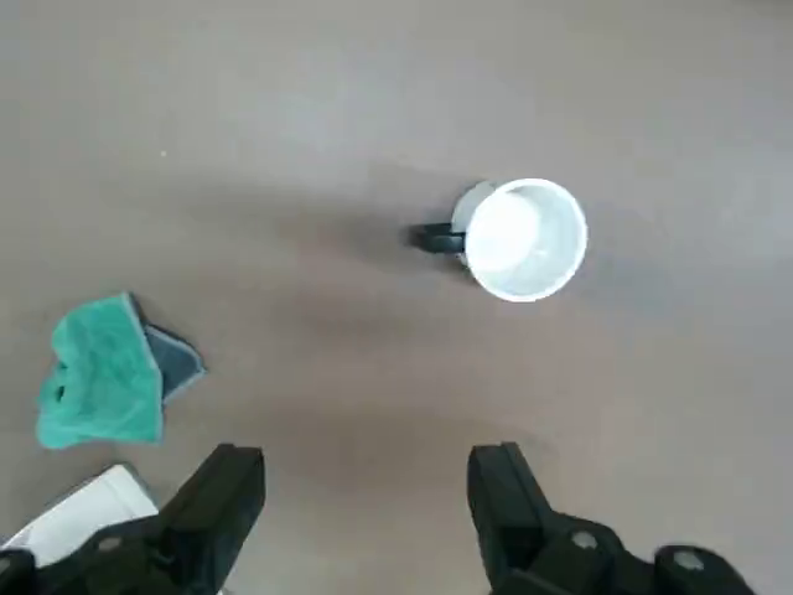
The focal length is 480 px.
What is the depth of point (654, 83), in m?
0.423
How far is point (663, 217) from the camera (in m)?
0.459
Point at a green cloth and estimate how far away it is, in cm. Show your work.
Location: (100, 393)
Endpoints: (92, 302), (102, 439)
Apparent size = √((102 − 92)² + (439 − 302)²) = 137 px
True size ≈ 12.3 cm
Depth = focal length × true size ÷ apparent size = 480 × 12.3 ÷ 137 = 43.1 cm
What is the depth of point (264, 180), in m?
0.415
